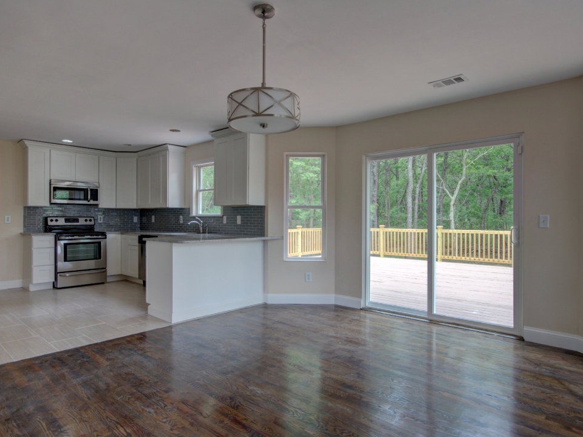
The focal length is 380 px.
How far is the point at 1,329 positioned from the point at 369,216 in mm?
4068

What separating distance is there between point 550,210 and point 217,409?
317 centimetres

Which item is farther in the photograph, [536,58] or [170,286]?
[170,286]

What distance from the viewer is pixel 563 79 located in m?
3.22

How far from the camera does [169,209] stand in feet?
22.2

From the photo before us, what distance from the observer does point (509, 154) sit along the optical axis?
142 inches

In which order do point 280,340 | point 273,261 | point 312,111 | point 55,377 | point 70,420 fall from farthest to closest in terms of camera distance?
point 273,261 > point 312,111 > point 280,340 > point 55,377 > point 70,420

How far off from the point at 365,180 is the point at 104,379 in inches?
132

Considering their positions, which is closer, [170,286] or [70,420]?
[70,420]

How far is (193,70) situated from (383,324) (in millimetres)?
3032

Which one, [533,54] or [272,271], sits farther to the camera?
[272,271]

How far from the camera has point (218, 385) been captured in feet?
8.30

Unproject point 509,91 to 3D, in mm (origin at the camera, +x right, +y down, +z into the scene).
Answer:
(2030, -1185, 3497)

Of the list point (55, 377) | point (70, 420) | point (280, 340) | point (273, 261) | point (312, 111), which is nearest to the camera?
point (70, 420)

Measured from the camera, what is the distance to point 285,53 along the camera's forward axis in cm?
276

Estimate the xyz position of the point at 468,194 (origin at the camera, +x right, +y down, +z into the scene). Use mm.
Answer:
(1820, -246, 3860)

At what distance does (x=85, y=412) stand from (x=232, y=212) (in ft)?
11.6

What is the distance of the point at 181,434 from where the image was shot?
197 centimetres

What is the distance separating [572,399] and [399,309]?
7.02 ft

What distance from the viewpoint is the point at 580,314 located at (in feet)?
10.4

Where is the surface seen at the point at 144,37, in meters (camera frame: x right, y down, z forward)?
(-0.98, -1.21, 2.54)

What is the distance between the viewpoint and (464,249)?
153 inches

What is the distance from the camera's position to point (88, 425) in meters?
2.06
